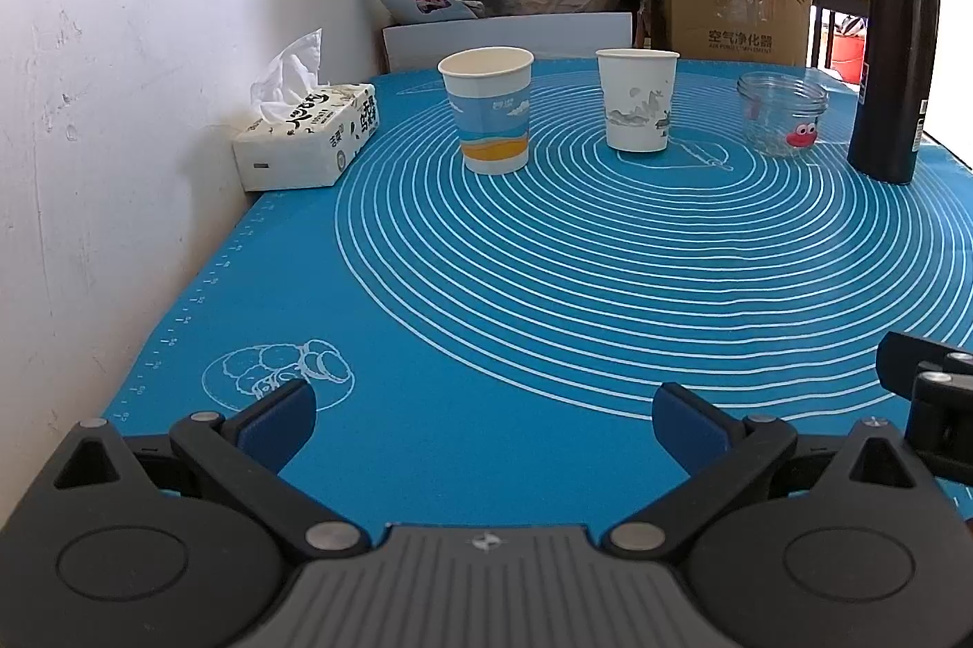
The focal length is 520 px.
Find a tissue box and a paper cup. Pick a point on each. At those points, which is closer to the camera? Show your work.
Tissue box: pixel (304, 152), depth ≈ 38.1 cm
Paper cup: pixel (485, 80), depth ≈ 33.4 cm
Depths: 33.4 < 38.1
Answer: paper cup
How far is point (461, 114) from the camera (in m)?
0.362
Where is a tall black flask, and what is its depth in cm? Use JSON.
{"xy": [886, 127], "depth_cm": 31.9}
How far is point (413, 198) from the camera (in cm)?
37.1
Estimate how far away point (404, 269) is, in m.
0.297
